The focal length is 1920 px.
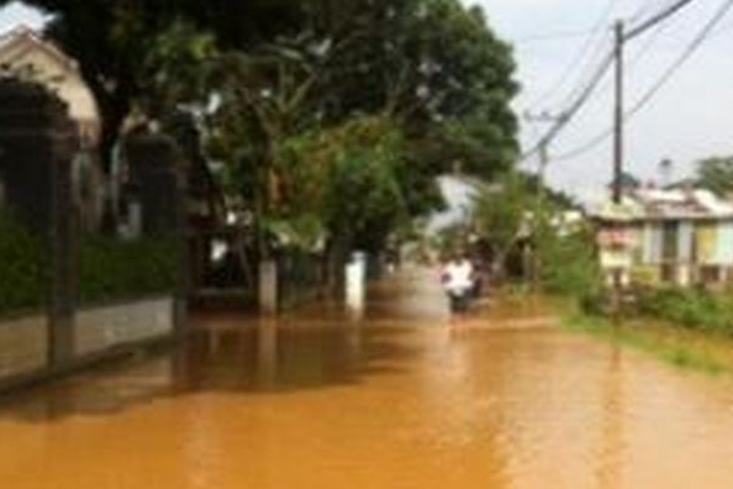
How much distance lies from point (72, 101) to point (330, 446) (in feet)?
144

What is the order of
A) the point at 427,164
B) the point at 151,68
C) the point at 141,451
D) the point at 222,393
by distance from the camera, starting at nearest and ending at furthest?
the point at 141,451 → the point at 222,393 → the point at 151,68 → the point at 427,164

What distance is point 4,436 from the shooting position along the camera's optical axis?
58.6 feet

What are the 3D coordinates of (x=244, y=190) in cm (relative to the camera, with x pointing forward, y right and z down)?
(4902, -311, -137)

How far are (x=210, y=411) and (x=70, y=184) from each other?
665 centimetres

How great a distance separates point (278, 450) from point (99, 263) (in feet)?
39.8

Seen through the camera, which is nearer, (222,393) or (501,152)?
(222,393)

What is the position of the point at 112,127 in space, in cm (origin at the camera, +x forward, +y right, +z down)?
(3407, -450, -207)

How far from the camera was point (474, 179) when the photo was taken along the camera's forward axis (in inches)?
2919

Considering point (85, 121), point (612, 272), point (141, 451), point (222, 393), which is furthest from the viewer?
point (85, 121)

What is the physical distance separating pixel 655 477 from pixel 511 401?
7.17 m

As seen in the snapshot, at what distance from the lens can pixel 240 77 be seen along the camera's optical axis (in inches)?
1796

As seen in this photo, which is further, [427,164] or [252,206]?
[427,164]

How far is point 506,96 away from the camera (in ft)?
233

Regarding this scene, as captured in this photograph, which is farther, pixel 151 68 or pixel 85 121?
pixel 85 121

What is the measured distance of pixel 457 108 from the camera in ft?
228

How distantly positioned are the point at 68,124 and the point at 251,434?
9.62m

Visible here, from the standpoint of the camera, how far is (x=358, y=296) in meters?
63.0

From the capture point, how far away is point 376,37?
60276 mm

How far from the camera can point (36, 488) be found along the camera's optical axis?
14172mm

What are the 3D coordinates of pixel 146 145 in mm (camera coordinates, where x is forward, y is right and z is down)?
(36155, -4149, -1871)

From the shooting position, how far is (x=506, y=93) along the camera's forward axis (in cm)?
7090

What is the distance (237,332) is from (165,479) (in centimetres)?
2417
